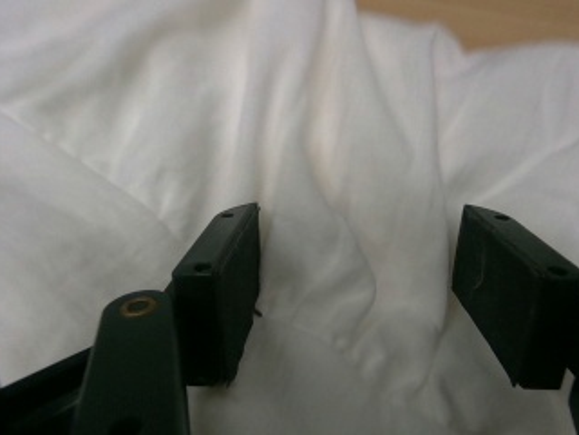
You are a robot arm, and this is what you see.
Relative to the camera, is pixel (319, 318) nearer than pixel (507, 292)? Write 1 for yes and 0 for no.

0

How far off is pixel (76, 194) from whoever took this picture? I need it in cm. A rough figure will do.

16 cm.

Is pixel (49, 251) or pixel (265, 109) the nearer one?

Pixel (49, 251).

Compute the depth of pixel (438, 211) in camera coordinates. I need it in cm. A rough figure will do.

12 cm.

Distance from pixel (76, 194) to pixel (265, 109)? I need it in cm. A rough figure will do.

8 cm.

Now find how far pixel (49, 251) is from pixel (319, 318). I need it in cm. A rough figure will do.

9 cm.

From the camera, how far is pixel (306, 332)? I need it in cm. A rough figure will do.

11 cm.

